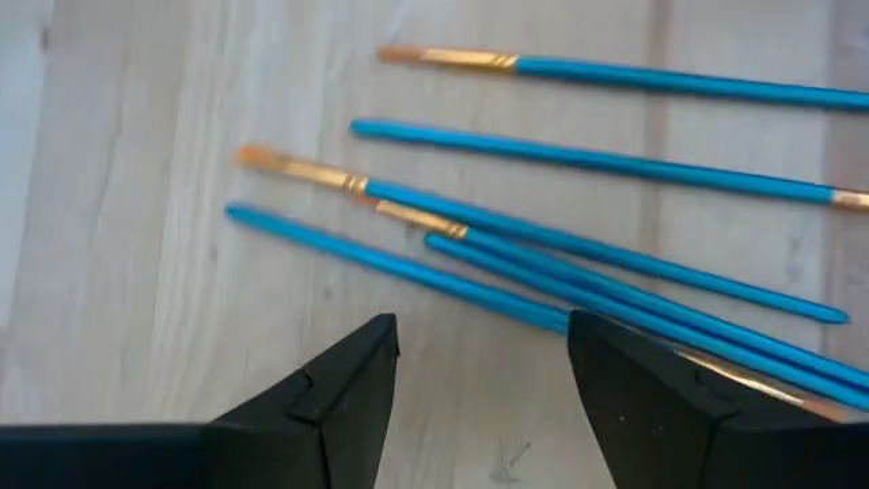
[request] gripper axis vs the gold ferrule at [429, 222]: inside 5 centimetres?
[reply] yes
